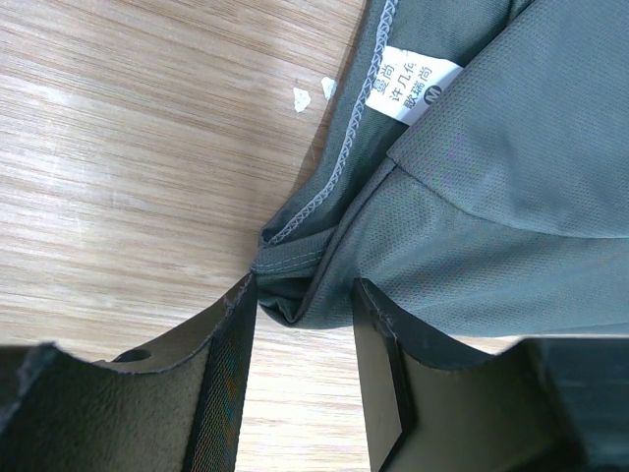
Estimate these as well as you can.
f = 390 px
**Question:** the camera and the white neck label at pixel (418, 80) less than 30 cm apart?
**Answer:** yep

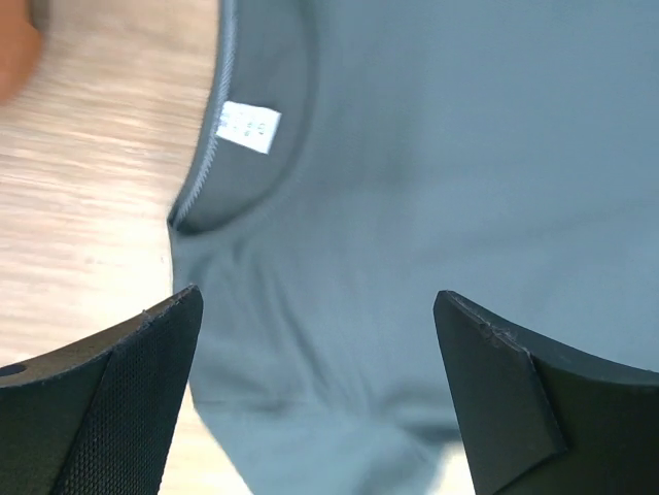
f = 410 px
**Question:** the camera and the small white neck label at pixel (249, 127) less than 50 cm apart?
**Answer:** yep

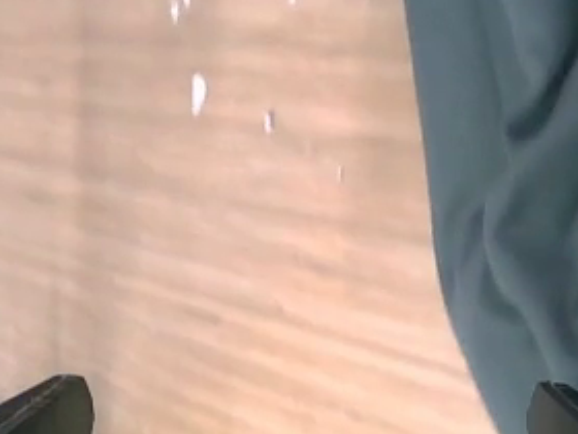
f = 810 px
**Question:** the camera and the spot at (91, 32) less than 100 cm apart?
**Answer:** yep

